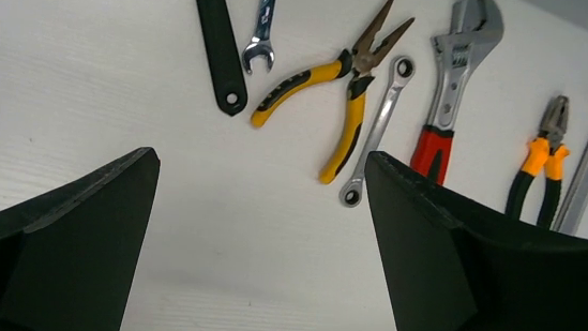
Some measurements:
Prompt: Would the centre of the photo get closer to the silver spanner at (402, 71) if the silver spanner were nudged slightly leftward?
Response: yes

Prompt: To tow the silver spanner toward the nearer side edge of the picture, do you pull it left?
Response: no

